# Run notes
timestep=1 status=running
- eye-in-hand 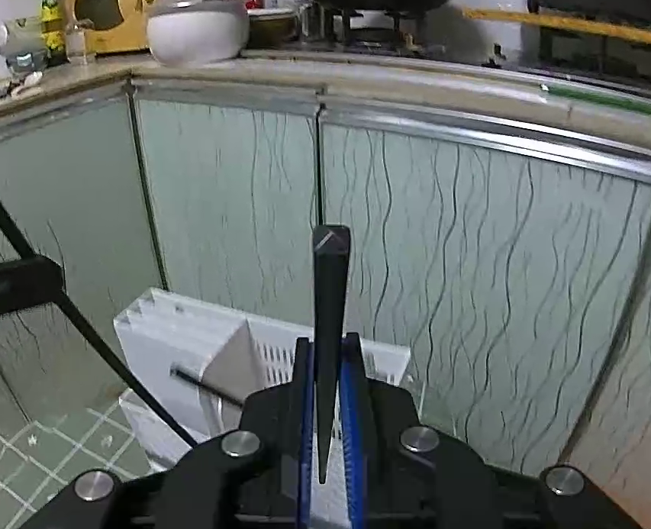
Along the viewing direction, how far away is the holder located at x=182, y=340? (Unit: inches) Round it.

14 inches from the camera.

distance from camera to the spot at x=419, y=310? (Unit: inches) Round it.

Looks like 26 inches.

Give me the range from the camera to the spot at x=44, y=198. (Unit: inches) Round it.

Close to 30 inches.

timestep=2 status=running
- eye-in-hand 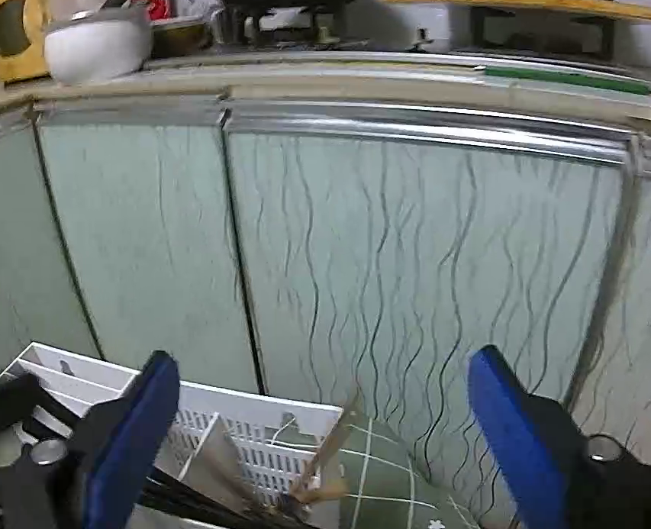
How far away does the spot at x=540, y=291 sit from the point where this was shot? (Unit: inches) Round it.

Roughly 18 inches from the viewpoint.

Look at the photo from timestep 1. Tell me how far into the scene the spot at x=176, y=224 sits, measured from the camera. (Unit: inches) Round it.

The depth is 36 inches.

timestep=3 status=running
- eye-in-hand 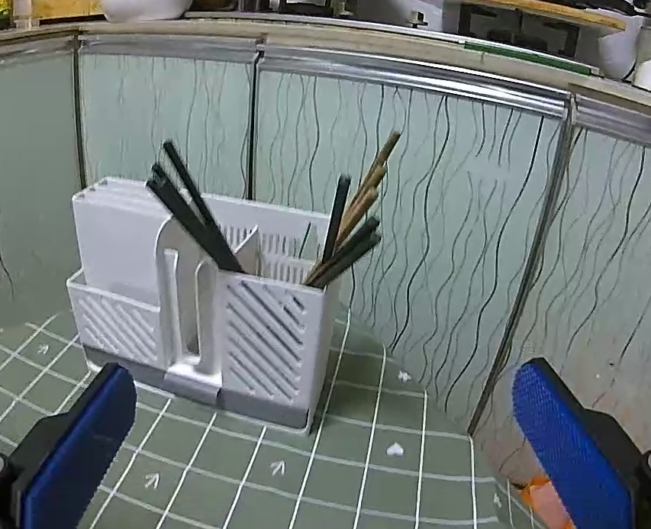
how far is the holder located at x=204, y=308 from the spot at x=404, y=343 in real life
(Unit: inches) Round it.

They're about 18 inches apart.

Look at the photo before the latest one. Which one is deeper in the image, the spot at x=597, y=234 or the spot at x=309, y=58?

The spot at x=309, y=58 lies farther out.

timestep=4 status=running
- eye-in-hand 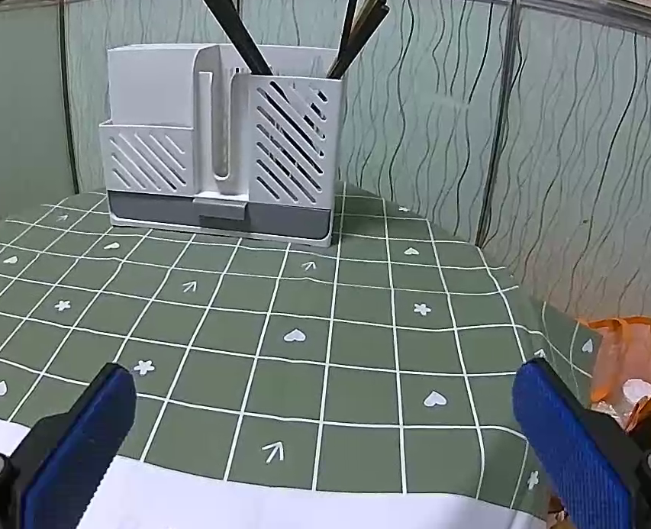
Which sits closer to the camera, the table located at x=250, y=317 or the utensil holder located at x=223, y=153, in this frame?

Pretty sure it's the table.

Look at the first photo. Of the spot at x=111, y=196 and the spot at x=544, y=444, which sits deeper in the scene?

The spot at x=111, y=196 is the farther one.

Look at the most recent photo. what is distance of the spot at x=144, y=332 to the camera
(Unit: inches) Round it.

Depth: 13 inches.

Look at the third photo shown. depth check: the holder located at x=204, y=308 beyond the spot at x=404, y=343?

No.

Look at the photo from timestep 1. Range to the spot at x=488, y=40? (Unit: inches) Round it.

The spot at x=488, y=40 sits about 38 inches away.

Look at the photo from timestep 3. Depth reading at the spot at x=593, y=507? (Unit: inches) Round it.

That's 3 inches.

